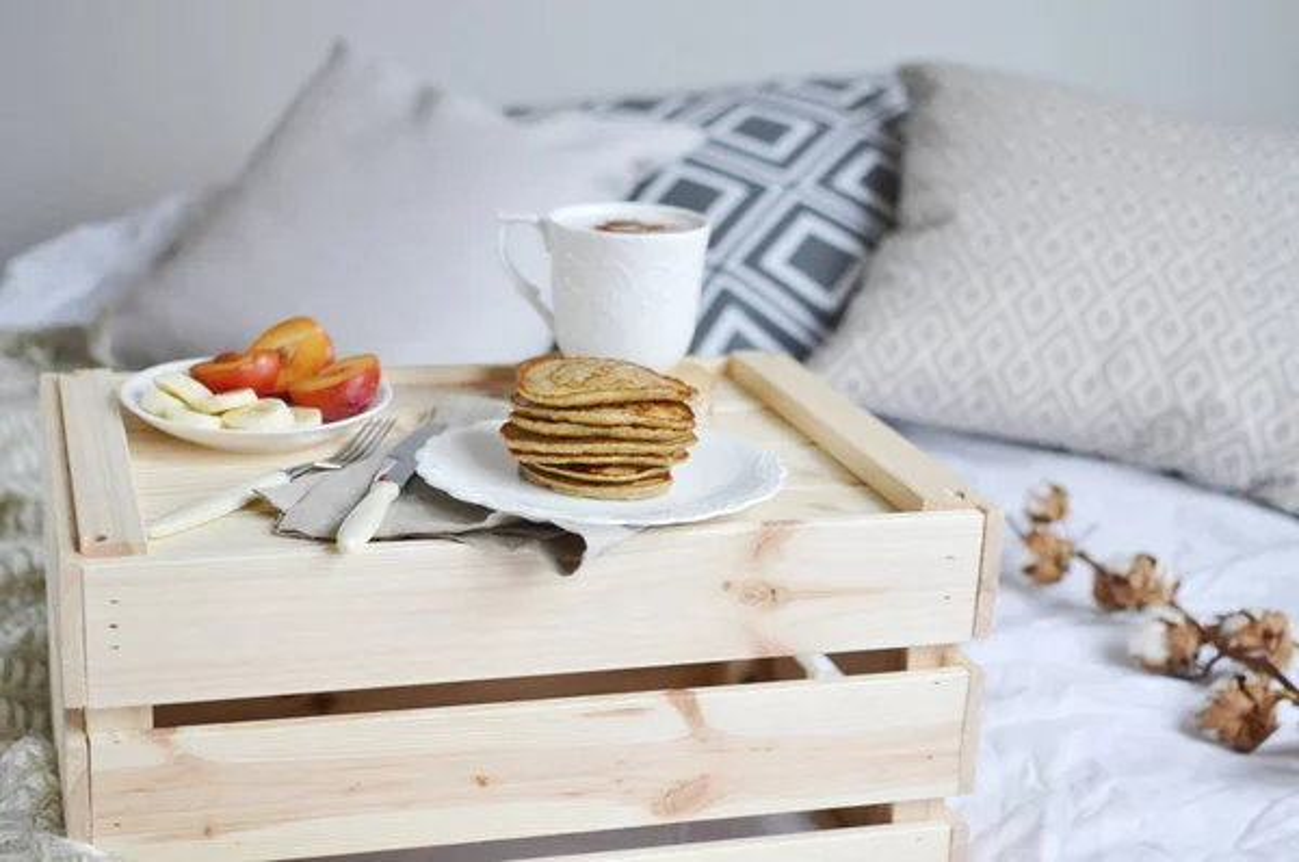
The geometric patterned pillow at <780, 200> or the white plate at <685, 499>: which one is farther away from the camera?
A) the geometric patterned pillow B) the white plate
A

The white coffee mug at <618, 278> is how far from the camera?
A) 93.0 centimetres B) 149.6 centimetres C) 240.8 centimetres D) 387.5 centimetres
B

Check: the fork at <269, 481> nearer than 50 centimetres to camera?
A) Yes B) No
B

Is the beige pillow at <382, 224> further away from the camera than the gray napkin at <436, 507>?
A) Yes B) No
A

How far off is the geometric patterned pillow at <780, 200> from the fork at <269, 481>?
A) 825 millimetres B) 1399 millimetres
A

